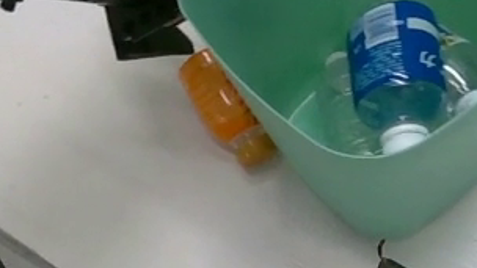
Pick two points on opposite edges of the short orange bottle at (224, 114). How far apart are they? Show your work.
Actual size ~ 12.6 cm
Edges: (188, 60), (260, 166)
Size in the image = sqrt((260 - 188)**2 + (166 - 60)**2) = 128 px
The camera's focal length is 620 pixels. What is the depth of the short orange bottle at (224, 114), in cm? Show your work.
Distance from the camera = focal length * actual size / size in the image = 620 * 12.6 / 128 = 61.0 cm
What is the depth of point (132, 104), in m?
0.689
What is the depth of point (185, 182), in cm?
64.1
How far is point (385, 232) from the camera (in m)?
0.532
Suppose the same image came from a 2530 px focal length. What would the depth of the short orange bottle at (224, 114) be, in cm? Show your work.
Distance from the camera = focal length * actual size / size in the image = 2530 * 12.6 / 128 = 249.0 cm
